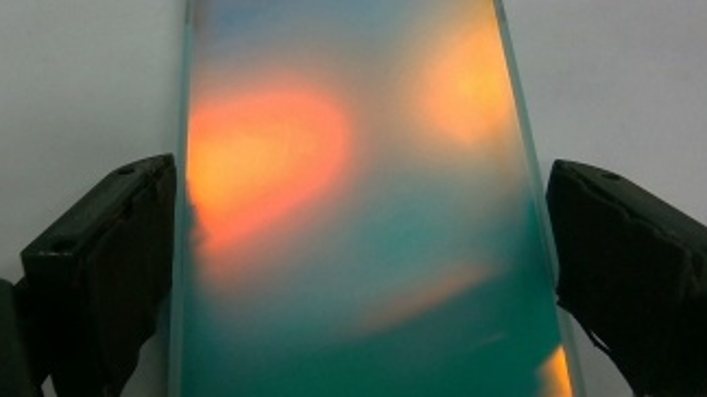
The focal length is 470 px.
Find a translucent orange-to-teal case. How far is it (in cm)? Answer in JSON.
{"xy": [365, 319], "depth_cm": 8.0}
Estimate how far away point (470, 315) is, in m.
0.081
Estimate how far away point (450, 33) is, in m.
0.098
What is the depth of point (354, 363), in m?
0.078
